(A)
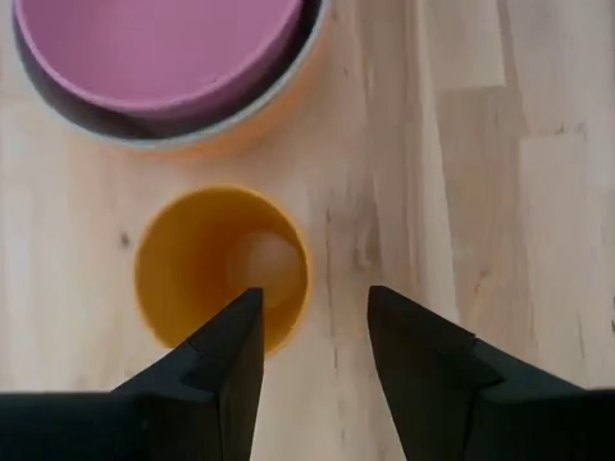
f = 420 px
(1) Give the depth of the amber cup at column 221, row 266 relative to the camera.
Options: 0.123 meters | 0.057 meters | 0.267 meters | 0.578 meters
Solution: 0.267 meters
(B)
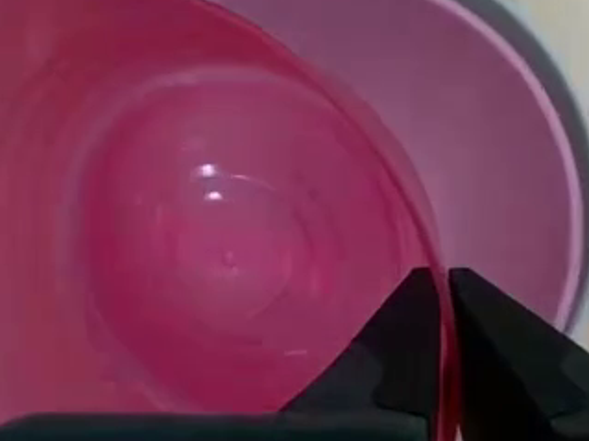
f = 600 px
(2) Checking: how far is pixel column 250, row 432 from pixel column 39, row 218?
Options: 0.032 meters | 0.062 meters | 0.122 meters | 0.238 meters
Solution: 0.122 meters
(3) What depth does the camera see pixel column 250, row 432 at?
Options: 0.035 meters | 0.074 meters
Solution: 0.035 meters
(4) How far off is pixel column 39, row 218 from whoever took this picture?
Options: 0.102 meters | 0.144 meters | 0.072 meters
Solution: 0.144 meters
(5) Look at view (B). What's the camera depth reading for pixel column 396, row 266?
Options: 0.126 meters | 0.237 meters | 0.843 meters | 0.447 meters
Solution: 0.126 meters
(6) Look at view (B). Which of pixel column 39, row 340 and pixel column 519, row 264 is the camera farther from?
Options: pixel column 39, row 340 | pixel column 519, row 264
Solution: pixel column 519, row 264
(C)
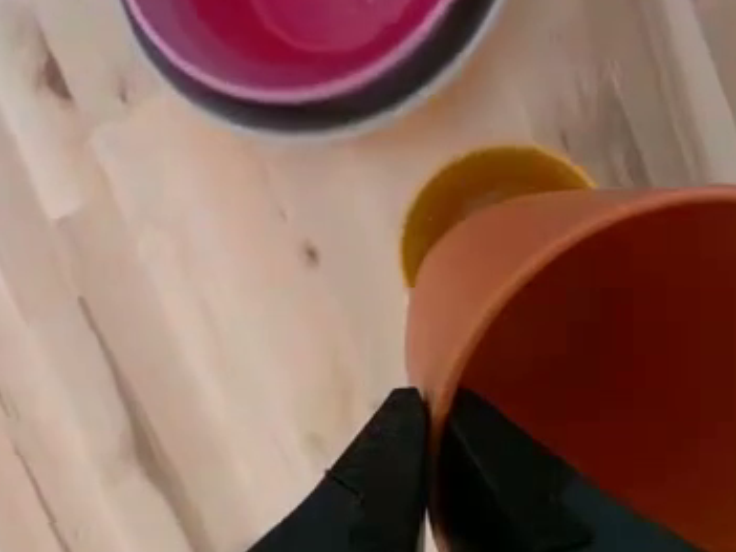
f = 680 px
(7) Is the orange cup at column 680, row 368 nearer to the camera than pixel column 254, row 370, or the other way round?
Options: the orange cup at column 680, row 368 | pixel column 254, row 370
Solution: the orange cup at column 680, row 368
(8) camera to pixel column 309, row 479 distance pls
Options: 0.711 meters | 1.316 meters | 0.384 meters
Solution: 0.384 meters
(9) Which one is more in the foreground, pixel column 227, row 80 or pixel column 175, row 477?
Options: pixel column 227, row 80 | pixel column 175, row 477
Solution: pixel column 227, row 80
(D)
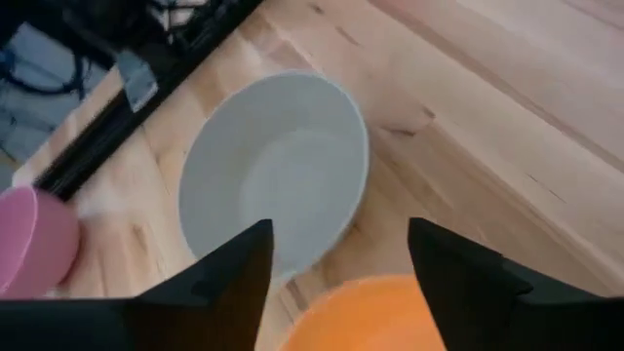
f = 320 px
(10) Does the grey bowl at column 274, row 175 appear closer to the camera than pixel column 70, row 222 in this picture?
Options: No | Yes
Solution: Yes
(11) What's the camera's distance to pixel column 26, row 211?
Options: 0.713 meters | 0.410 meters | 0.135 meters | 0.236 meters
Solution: 0.410 meters
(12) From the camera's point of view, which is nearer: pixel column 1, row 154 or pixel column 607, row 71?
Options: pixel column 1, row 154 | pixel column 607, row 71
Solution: pixel column 607, row 71
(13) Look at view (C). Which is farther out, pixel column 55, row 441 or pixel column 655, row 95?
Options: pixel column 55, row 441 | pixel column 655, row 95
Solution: pixel column 55, row 441
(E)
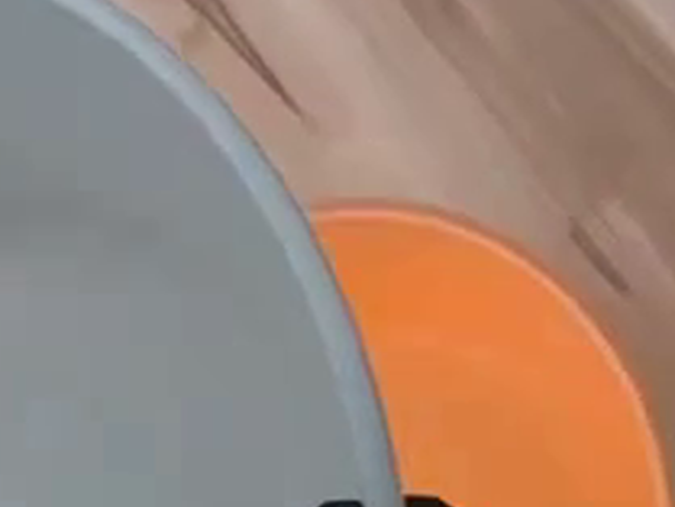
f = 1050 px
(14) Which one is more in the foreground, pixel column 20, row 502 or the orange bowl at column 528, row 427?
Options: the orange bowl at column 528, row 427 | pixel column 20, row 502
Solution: pixel column 20, row 502
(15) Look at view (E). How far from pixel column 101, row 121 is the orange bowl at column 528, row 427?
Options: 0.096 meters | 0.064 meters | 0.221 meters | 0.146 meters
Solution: 0.221 meters
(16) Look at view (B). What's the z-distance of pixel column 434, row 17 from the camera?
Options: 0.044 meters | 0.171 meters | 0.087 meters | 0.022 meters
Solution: 0.171 meters
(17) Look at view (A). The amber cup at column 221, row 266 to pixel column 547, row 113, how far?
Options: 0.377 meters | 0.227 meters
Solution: 0.227 meters
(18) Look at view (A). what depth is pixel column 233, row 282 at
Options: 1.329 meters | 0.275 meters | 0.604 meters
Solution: 0.275 meters
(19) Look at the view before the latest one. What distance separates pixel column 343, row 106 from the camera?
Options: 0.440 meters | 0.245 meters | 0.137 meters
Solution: 0.245 meters
